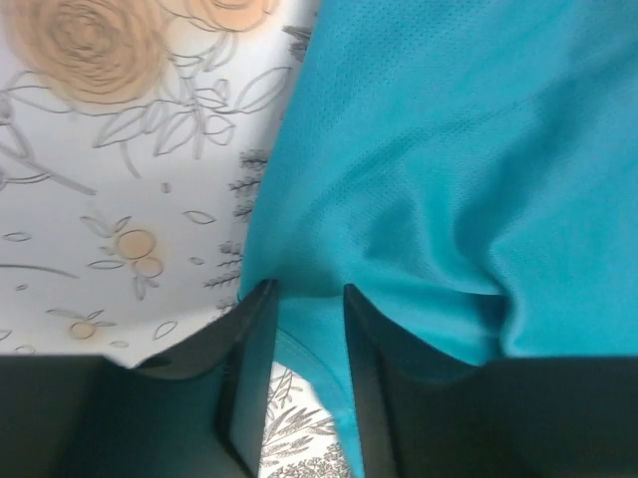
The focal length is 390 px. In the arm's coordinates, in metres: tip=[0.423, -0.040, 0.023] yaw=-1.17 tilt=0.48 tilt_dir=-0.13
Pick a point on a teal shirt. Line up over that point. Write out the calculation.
Teal shirt: at (449, 149)
Going straight down, the gripper lands at: (305, 284)
Error right in the picture ≈ 0.051 m
Error up in the picture ≈ 0.050 m
Picture right, in the arm's axes = (cos(yaw), sin(yaw)) = (cos(-1.17), sin(-1.17)) = (0.390, -0.921)
Picture up, in the arm's axes = (-sin(yaw), cos(yaw)) = (0.921, 0.390)
Move = error right × picture right + error up × picture up = 0.051 × (0.390, -0.921) + 0.050 × (0.921, 0.390) = (0.066, -0.027) m
Goal = tip + move = (0.423, -0.040) + (0.066, -0.027) = (0.489, -0.067) m
Length of the move = √(0.066² + (-0.027)²) = 0.071 m
Lined up to begin with (within 0.02 m)? 0.071 ≥ 0.02, so no
